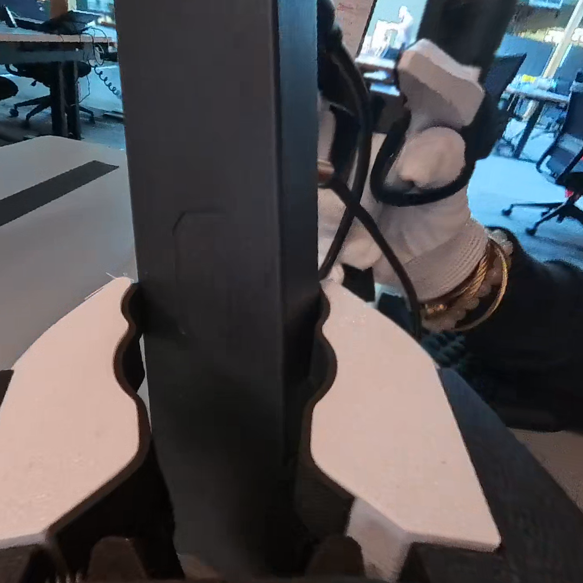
- what's the real distance the spot at (45,557) to the spot at (322,392)
Use inches. Reply in plain English.
- That's roughly 2.4 inches.
- From where the camera is, is the spot at (207,30) the more distant one compared to the spot at (67,170)? Return a boolean.
- false
- Calculate the distance from the spot at (207,30) to the spot at (207,122). Use inches. Reply in plain English.
- About 0.7 inches.
- Which is farther from the spot the photo was taken from, the spot at (324,490) or the spot at (207,122)? Reply in plain English.
- The spot at (207,122) is the farther one.
